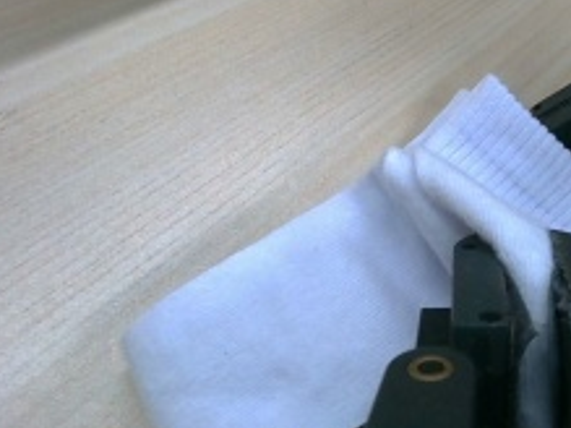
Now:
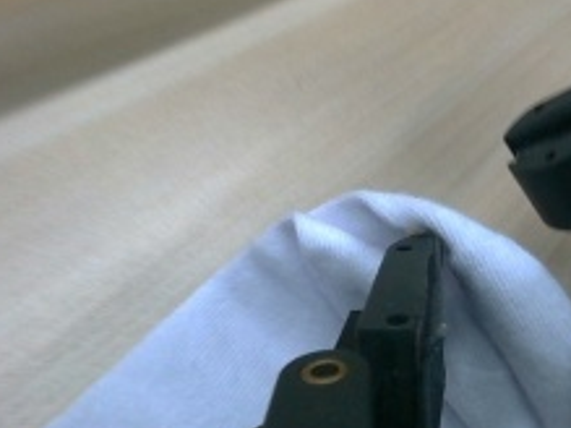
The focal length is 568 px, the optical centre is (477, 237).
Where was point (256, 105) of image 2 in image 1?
[327, 20]
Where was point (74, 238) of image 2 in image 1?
[179, 125]
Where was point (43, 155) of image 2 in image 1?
[149, 52]
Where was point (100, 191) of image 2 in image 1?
[198, 86]
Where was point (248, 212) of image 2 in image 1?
[324, 113]
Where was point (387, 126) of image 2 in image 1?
[443, 45]
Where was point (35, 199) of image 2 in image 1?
[145, 89]
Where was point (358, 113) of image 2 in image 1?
[417, 32]
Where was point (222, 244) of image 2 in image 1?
[303, 139]
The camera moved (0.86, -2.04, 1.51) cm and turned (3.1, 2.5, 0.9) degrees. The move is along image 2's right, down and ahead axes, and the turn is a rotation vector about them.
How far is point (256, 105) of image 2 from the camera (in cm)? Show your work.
Same point in image 1: (327, 20)
Lens distortion: small
With the camera's turn undone = (327, 20) rotated by (-3.1, -2.5, -0.9) degrees = (300, 55)
Disparity in y = 55 - 105 = -50 px
Pixels from centre = 55 - 237 = -182 px
Depth = (focal length * move down - pixels from centre * move ahead) / disparity = (568 * (-2.04) - (-182) * 1.51) / (-50) = (-1158.72 - (-274.82)) / (-50) = -883.9 / (-50) = 17.7 cm
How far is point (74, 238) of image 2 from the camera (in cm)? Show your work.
Same point in image 1: (179, 125)
Lens distortion: small
With the camera's turn undone = (179, 125) rotated by (-3.1, -2.5, -0.9) degrees = (148, 159)
Disparity in y = 159 - 238 = -79 px
Pixels from centre = 159 - 237 = -78 px
Depth = (focal length * move down - pixels from centre * move ahead) / disparity = (568 * (-2.04) - (-78) * 1.51) / (-79) = (-1158.72 - (-117.78)) / (-79) = -1040.94 / (-79) = 13.2 cm
